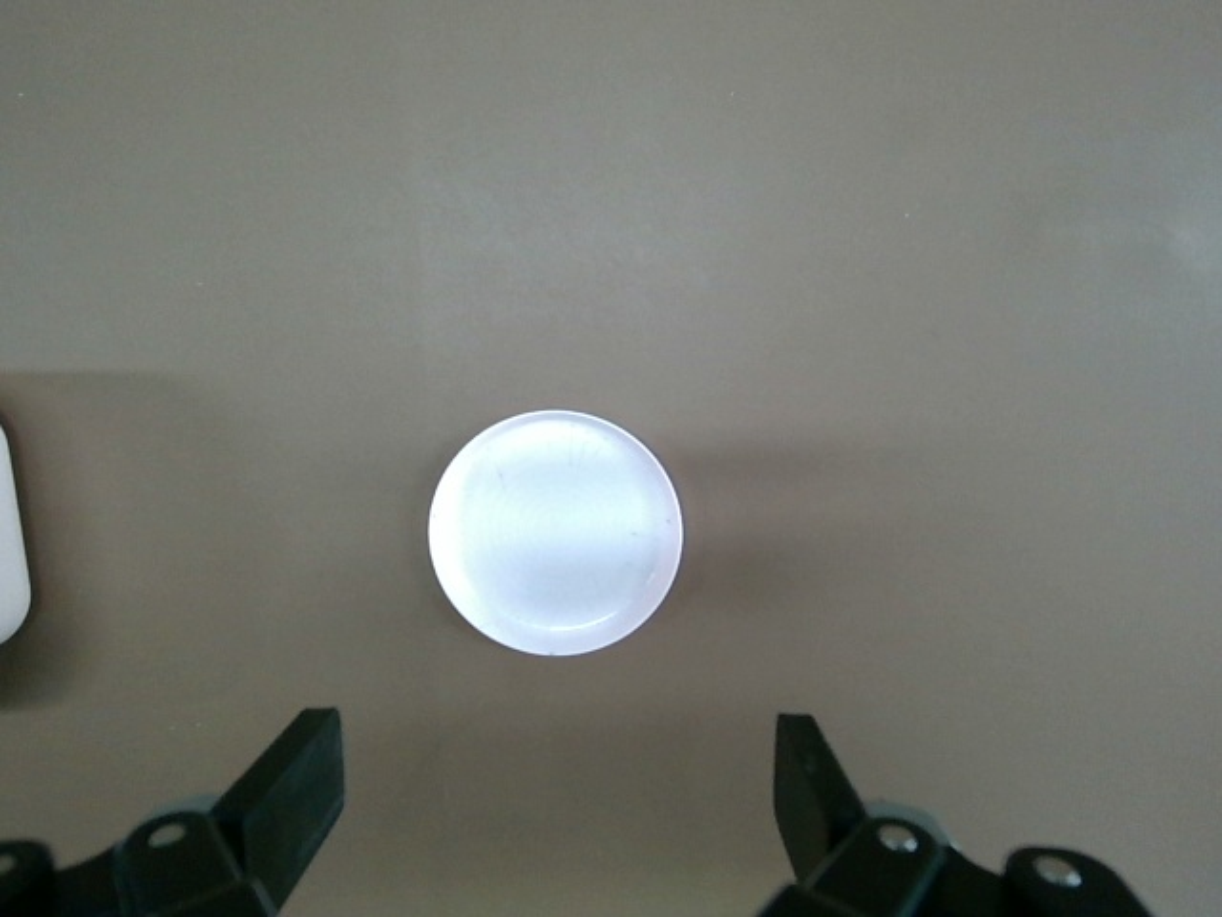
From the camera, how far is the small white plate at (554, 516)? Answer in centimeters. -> 55.3 centimeters
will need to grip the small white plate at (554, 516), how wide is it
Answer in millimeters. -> 183 millimeters
